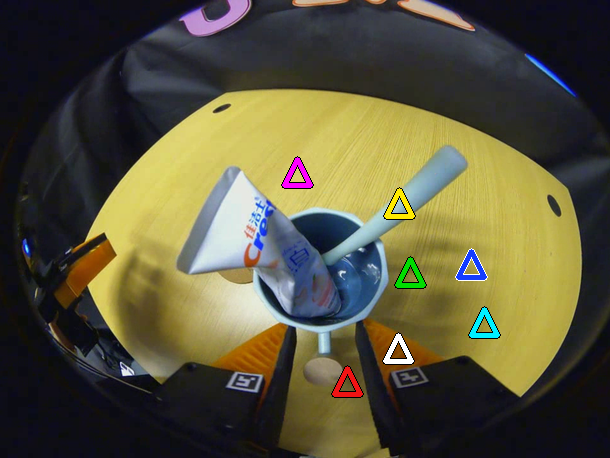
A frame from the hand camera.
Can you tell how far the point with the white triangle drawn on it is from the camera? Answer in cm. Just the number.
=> 8.4
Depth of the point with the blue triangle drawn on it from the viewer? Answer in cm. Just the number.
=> 15.0
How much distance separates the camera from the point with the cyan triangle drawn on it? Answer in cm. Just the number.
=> 11.8
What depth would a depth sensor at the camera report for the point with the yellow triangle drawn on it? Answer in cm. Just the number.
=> 6.9
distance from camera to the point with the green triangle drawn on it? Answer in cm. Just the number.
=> 16.2
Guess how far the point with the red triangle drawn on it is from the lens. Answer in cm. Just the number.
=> 12.6
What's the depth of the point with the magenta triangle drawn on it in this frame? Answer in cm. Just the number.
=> 24.5
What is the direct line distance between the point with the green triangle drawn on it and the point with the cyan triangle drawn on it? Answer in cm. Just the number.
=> 10.6
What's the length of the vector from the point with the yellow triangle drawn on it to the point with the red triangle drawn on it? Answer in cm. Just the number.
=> 16.8
